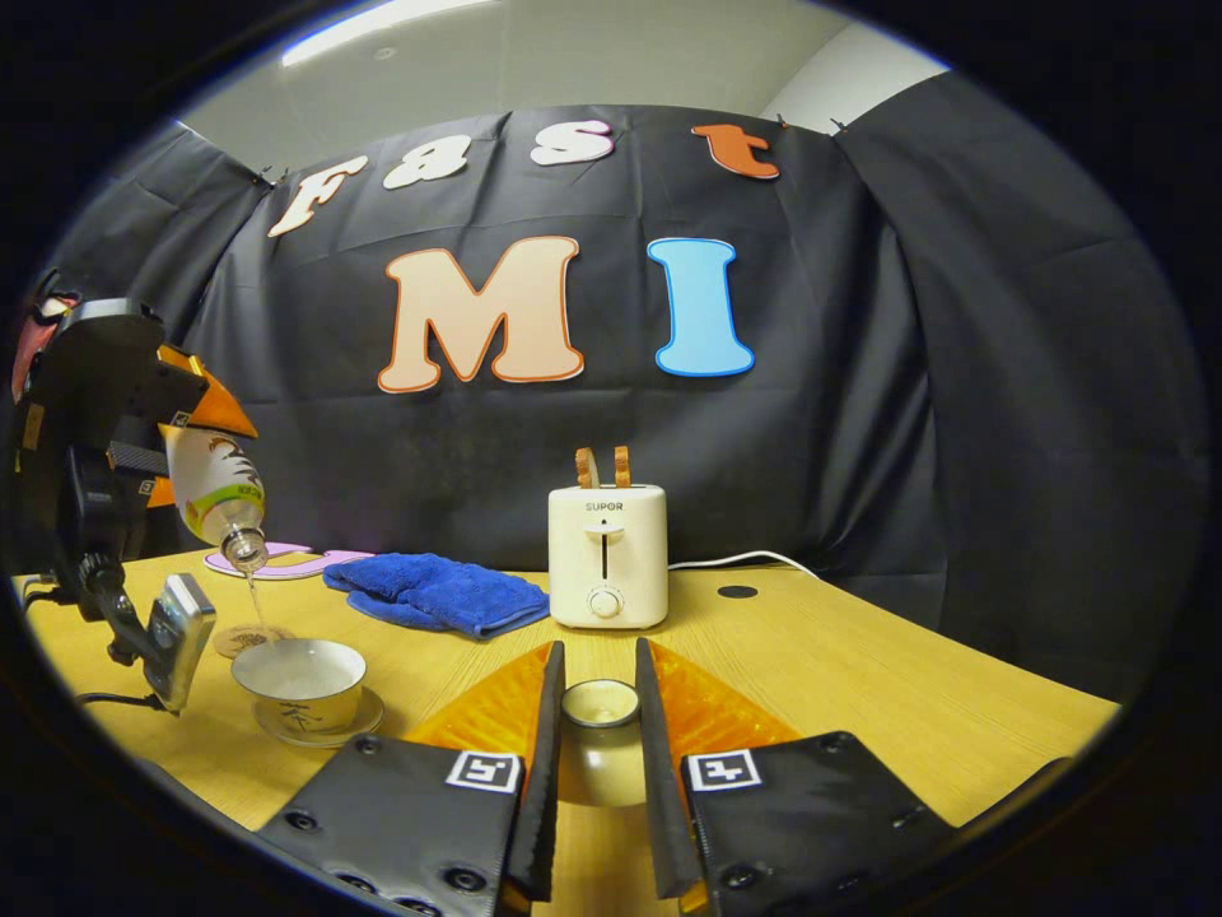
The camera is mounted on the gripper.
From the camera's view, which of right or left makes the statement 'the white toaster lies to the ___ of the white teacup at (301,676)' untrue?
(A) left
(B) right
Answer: A
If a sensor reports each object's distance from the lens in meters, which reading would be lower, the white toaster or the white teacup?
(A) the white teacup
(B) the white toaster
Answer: A
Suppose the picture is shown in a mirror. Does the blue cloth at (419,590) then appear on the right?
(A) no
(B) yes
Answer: B
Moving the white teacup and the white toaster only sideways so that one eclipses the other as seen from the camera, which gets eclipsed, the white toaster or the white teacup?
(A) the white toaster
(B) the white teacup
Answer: A
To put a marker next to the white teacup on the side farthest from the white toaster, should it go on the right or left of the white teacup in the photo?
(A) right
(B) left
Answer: B
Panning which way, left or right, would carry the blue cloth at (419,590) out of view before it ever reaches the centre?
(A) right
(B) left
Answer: A
